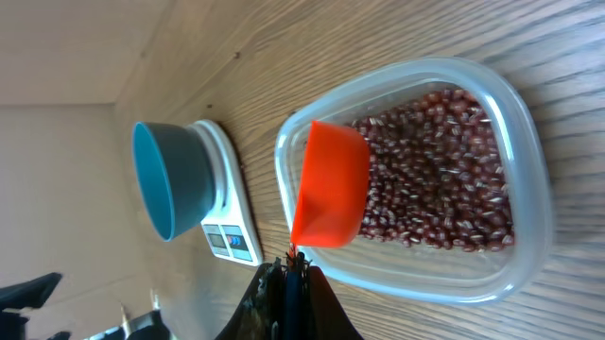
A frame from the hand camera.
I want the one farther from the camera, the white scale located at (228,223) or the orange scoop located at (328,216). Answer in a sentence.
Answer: Comparing how far the white scale located at (228,223) and the orange scoop located at (328,216) are from the camera, the farther is the white scale.
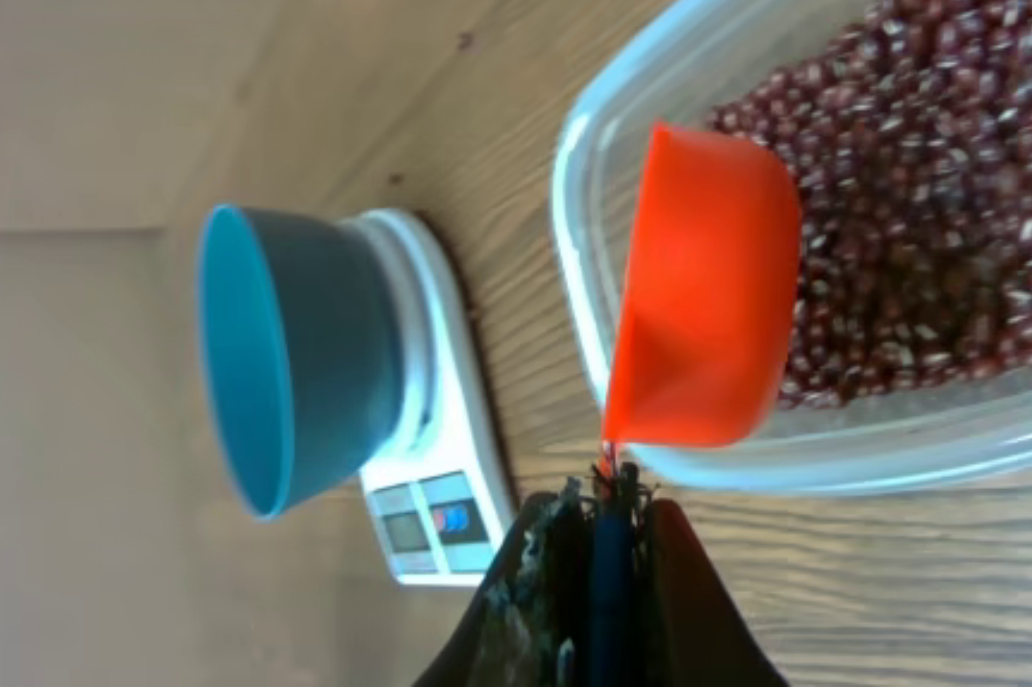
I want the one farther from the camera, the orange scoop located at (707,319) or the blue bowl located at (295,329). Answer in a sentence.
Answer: Comparing how far the orange scoop located at (707,319) and the blue bowl located at (295,329) are from the camera, the farther is the blue bowl.
